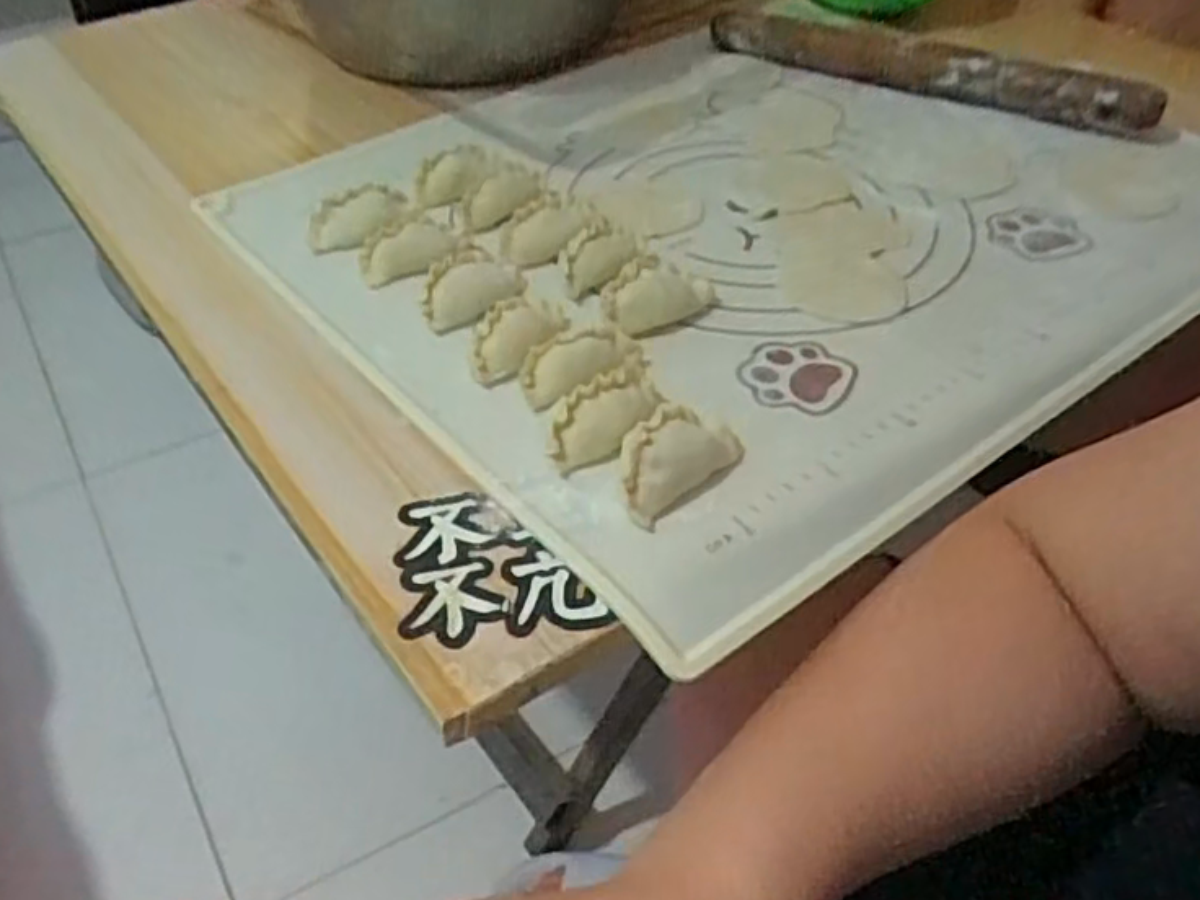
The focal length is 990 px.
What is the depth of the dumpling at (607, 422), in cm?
39.9
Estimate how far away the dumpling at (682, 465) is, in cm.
38.2
